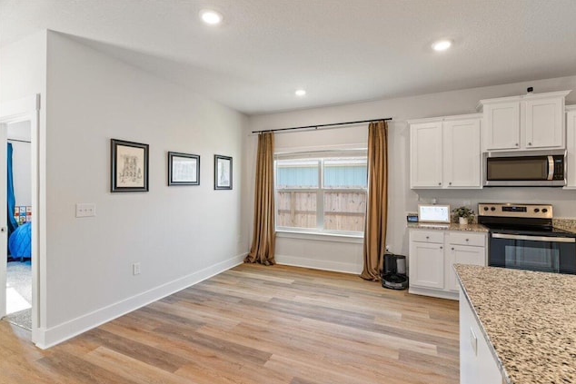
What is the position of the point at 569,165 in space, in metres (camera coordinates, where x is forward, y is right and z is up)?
(3.28, 3.16, 0.30)

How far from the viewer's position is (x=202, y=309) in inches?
129

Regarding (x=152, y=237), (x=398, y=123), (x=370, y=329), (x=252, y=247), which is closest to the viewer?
(x=370, y=329)

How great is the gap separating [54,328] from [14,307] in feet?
4.00

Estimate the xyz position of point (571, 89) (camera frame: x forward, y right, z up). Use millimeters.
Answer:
(3484, 3388, 1226)

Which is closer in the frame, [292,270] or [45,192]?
[45,192]

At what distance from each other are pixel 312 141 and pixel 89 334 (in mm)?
3874

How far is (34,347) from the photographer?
2491 millimetres

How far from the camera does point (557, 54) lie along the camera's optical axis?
2.94 metres

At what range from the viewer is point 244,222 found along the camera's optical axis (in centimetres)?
542

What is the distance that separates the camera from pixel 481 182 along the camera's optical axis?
12.0 feet

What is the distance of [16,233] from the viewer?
5090 millimetres

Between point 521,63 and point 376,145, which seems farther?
point 376,145

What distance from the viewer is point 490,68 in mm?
3253

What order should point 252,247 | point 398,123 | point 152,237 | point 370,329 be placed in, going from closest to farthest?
1. point 370,329
2. point 152,237
3. point 398,123
4. point 252,247

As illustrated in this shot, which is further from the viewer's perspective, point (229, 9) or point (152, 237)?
point (152, 237)

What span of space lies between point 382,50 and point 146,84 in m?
2.66

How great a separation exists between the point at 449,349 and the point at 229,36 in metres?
3.33

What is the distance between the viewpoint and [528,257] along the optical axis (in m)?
3.15

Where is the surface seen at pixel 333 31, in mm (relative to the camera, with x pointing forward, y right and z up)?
(2532, 399, 1399)

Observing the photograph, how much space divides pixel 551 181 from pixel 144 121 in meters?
4.73

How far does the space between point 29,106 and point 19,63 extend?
1.66ft

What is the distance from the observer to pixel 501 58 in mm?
3005
